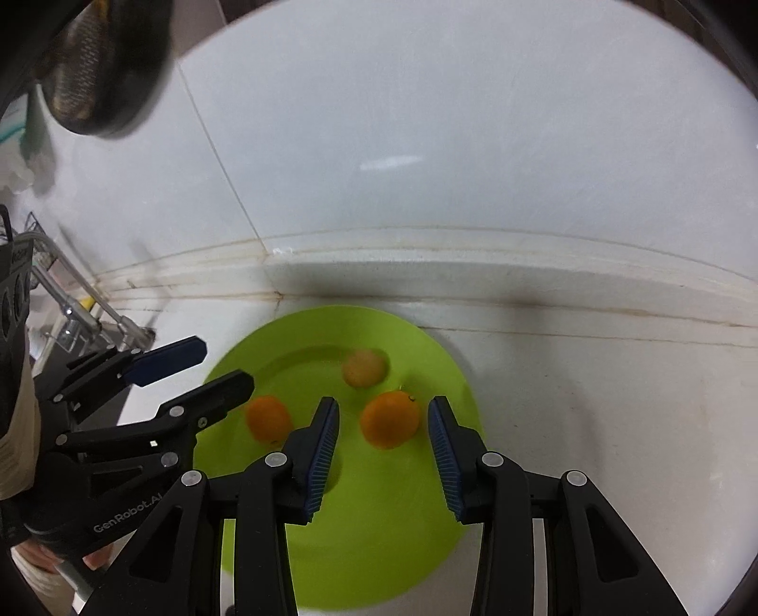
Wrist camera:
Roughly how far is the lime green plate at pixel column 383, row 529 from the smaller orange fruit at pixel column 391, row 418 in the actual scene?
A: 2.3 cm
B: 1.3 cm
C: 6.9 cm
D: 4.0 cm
C: 6.9 cm
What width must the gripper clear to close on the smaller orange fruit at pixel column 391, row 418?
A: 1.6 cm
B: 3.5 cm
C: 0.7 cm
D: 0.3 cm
B: 3.5 cm
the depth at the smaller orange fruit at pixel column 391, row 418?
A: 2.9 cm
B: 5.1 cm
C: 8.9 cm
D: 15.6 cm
D: 15.6 cm
